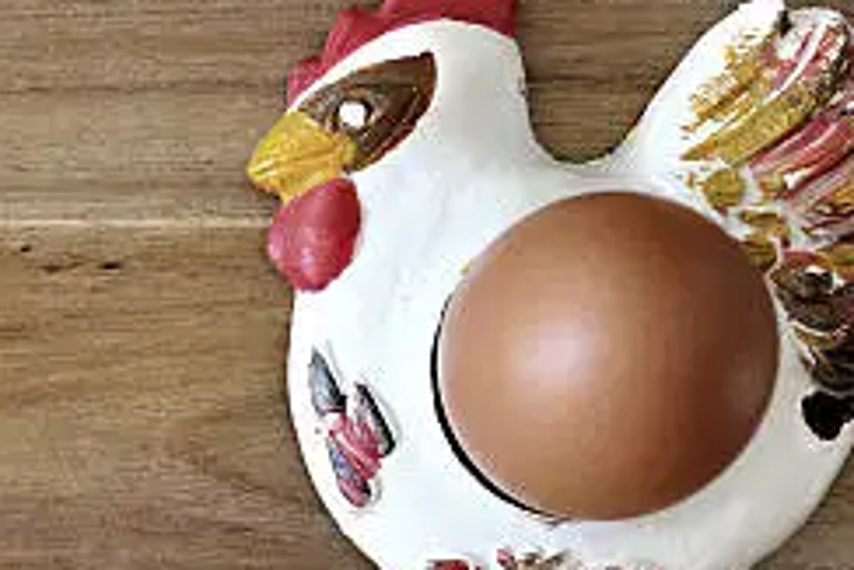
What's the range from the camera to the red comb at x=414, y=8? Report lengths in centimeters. 50.6
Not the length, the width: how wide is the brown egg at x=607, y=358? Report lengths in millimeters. 43
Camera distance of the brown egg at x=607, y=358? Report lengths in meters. 0.447
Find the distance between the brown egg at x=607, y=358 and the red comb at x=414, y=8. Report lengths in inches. 3.1
